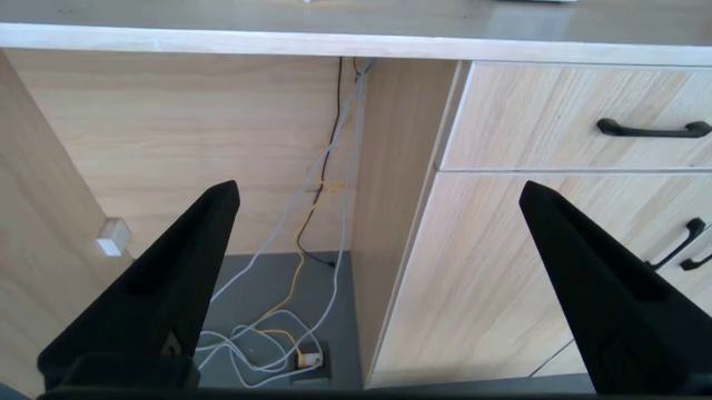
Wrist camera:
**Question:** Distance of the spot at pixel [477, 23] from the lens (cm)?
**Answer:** Approximately 33.3 cm

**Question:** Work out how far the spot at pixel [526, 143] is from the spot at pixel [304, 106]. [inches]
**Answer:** Approximately 23.7 in

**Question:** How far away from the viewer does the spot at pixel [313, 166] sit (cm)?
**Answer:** Approximately 101.6 cm

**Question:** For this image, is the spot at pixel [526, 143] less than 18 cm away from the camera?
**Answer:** No

